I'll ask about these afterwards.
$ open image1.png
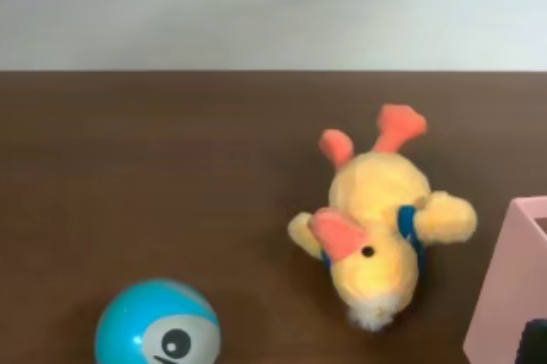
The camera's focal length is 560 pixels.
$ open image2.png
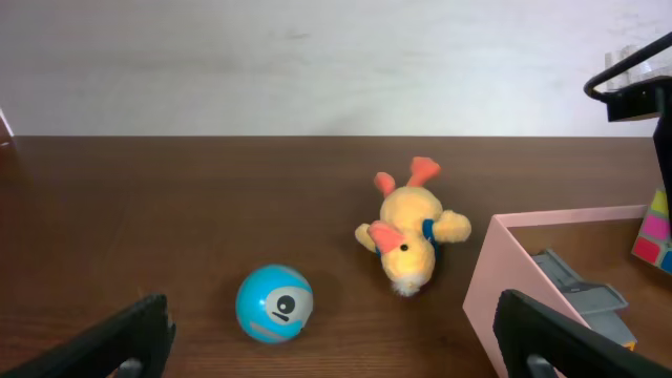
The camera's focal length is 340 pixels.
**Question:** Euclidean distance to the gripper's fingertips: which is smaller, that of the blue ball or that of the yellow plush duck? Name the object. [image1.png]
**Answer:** the blue ball

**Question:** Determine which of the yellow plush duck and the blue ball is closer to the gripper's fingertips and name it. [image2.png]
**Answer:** the blue ball

